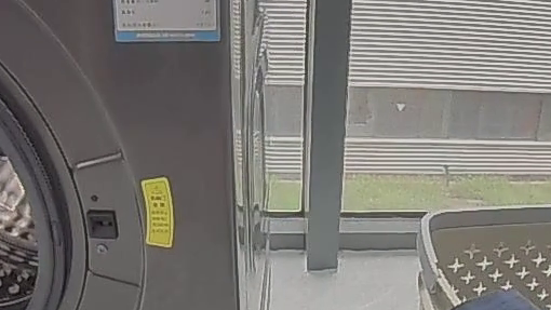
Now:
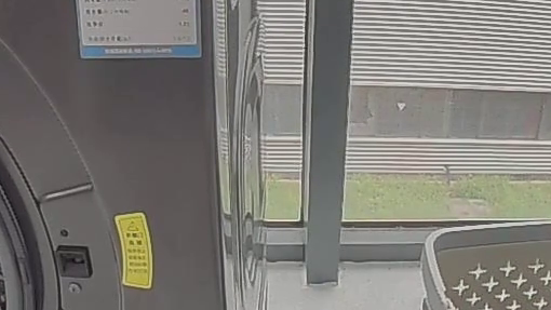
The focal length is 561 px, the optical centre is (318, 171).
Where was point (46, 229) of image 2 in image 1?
[78, 195]
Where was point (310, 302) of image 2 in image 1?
[311, 288]
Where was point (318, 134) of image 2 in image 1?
[318, 128]
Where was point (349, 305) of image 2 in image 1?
[348, 289]
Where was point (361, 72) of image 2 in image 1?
[361, 72]
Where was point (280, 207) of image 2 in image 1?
[282, 200]
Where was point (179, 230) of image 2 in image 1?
[197, 198]
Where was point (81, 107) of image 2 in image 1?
[114, 86]
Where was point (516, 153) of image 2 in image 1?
[513, 146]
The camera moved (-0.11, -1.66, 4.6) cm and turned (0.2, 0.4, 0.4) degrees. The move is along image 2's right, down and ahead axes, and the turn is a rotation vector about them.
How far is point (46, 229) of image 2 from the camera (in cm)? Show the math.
Match in image 1: (78, 195)
Lens distortion: too large to triangulate
Depth by eye: about 34.2 cm
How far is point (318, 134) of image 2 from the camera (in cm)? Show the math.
Match in image 1: (318, 128)
Lens distortion: small
Corrected for the turn = (318, 128) rotated by (-0.2, -0.4, -0.4) degrees = (314, 130)
Parallax in x = 314 - 318 = -4 px, too small to triangulate
Depth by eye: about 99.9 cm
